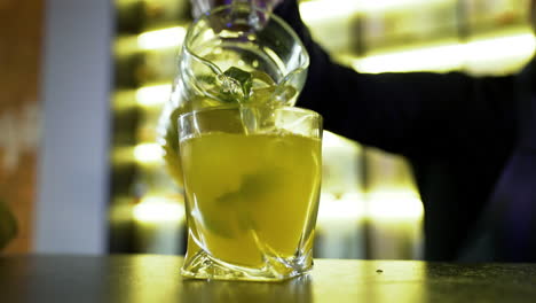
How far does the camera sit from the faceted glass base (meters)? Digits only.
0.447
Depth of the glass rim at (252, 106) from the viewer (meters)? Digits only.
0.442
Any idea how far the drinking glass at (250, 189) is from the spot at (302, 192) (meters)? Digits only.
0.038
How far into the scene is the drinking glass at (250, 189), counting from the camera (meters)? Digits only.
0.446
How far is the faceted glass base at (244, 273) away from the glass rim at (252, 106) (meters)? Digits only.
0.099
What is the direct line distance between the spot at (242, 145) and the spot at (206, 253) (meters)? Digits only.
0.071
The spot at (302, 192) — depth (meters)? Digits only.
0.467
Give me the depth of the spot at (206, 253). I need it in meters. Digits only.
0.462
